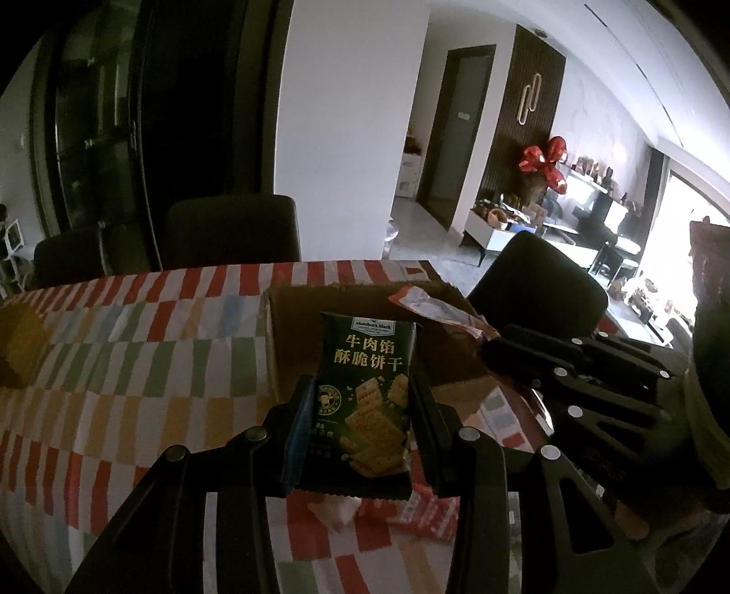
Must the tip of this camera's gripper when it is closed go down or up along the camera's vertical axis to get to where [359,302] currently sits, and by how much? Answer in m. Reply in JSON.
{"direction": "up", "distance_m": 0.044}

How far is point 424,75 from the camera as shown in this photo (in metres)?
2.677

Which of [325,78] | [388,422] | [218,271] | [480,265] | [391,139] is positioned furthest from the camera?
[480,265]

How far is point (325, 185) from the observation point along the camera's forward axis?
1.248m

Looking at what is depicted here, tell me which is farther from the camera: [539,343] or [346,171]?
[346,171]

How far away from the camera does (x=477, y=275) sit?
2.251 metres

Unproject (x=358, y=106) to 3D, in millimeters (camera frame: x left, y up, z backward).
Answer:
(16, 909, -1012)

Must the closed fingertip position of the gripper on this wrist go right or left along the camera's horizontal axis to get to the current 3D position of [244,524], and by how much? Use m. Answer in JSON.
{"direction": "left", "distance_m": 0.026}

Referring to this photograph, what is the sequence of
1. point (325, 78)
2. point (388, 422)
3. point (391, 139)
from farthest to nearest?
1. point (391, 139)
2. point (325, 78)
3. point (388, 422)

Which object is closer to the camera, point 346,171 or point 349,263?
point 349,263

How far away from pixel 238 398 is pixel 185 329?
0.585ft

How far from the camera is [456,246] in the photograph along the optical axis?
2.601 meters

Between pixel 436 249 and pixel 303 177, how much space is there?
160.3 cm

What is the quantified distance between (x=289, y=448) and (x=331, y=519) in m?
0.240

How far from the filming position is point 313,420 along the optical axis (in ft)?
0.355

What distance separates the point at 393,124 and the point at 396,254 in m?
1.254

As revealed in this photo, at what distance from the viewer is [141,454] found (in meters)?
0.244

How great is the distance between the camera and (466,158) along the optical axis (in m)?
2.480

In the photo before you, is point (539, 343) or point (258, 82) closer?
point (539, 343)

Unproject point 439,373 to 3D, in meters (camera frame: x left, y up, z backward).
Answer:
(-0.111, -0.090, -0.388)

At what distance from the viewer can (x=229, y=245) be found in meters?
0.639

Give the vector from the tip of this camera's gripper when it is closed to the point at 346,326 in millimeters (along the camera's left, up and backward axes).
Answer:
(7, 27, -2)

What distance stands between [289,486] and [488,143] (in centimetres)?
270.4

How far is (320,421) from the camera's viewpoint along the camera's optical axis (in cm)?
10.8

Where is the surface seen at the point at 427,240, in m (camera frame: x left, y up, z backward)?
(-0.634, 0.676, -2.599)

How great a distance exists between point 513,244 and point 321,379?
0.820 meters

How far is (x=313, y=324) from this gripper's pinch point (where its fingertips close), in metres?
0.218
